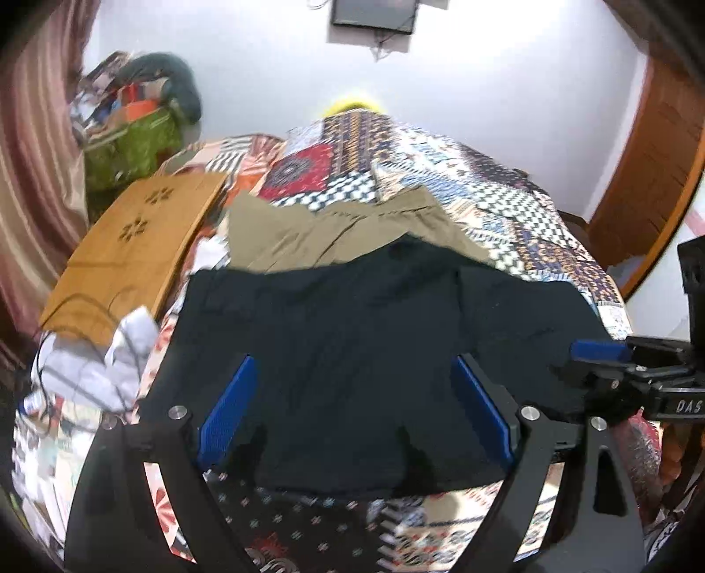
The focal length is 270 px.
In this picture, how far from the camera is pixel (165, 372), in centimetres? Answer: 17.8 cm
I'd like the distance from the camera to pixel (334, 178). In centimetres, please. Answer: 48.9 cm
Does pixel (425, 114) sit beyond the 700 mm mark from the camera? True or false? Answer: true
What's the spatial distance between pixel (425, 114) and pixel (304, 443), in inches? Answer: 62.5 in
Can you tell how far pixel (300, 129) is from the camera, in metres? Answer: 0.663 m
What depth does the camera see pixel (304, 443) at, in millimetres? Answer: 159 mm
